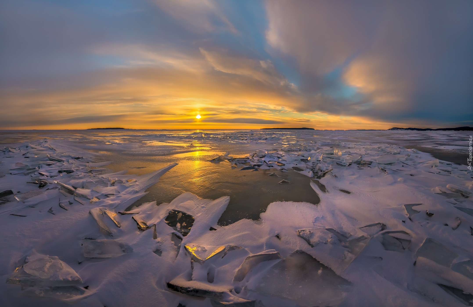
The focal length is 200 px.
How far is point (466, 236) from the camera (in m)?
1.722
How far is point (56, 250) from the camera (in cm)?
156.7
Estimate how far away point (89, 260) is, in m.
1.508
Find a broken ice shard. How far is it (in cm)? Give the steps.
Position in the image: (44, 273)
Edges: (8, 276), (76, 273)
Span in the image = sqrt((76 - 8)^2 + (276 - 273)^2) = 68 px
Actual span: about 45.0 cm
Depth = focal length * actual span / span in the image = 200 * 45.0 / 68 = 132.4 cm
